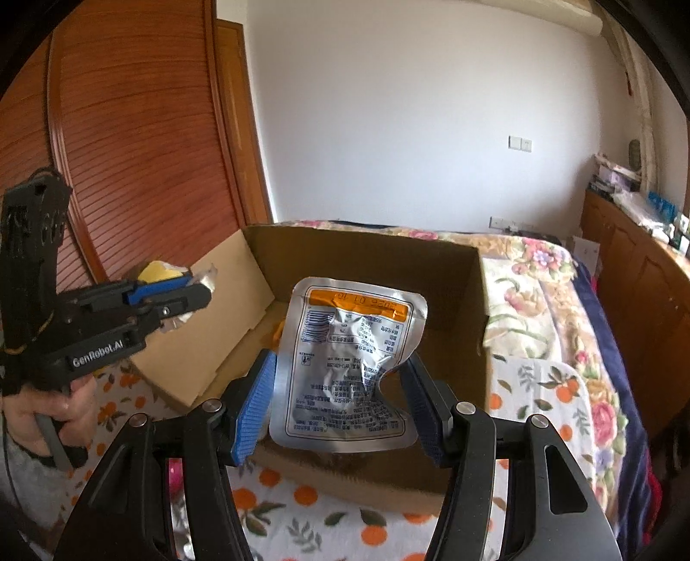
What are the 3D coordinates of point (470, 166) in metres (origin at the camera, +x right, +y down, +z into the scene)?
(0.893, -0.800, 1.494)

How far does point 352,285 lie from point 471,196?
73.12 inches

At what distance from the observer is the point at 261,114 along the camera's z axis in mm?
1738

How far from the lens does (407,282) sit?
295mm

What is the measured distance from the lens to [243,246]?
34.7 centimetres

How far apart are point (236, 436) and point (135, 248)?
873mm

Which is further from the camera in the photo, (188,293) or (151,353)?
(151,353)

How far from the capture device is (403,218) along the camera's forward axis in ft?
6.24

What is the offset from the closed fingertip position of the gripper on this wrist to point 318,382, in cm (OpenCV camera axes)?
(-0.9, 0.4, -2.5)

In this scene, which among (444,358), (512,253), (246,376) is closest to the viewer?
(246,376)

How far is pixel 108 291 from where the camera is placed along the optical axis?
0.15 metres

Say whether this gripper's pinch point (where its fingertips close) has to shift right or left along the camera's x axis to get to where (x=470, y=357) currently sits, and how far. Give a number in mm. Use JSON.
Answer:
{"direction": "right", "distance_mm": 102}

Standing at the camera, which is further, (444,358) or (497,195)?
(497,195)

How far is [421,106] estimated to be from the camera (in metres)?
1.38

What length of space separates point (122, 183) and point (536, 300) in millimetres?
1363

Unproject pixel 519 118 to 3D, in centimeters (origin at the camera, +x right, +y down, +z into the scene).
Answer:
(116.8, -107.3, 115.6)

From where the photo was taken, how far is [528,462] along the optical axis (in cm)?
4.6

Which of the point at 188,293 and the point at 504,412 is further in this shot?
the point at 504,412

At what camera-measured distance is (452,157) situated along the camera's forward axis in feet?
4.95

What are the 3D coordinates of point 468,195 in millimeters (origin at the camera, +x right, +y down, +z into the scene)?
(912, -629, 1616)

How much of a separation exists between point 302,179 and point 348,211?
448 millimetres

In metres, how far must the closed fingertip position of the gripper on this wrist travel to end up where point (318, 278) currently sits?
0.04

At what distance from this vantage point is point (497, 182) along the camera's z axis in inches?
58.26

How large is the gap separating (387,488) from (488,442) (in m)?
0.18

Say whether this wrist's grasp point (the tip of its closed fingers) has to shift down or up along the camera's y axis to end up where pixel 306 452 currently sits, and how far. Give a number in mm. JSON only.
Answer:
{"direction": "down", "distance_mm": 119}

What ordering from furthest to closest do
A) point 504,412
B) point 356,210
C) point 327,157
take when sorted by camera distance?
point 356,210 → point 327,157 → point 504,412

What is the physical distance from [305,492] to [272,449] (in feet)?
0.18
